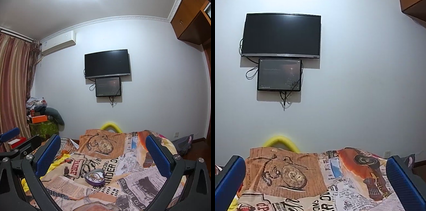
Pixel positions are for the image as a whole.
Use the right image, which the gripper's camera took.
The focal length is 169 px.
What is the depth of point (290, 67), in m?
1.471
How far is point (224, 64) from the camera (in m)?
1.428
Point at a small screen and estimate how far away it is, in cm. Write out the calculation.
Location: (279, 75)
Endpoints: (257, 75), (301, 77)
Apparent size = √((301 - 257)² + (77 - 75)²) = 44 px
Actual size ≈ 40.1 cm
Depth = focal length × actual size / apparent size = 169 × 40.1 / 44 = 154.0 cm
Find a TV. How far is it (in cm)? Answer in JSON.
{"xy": [281, 36], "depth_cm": 142.8}
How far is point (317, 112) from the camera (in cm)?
163.2
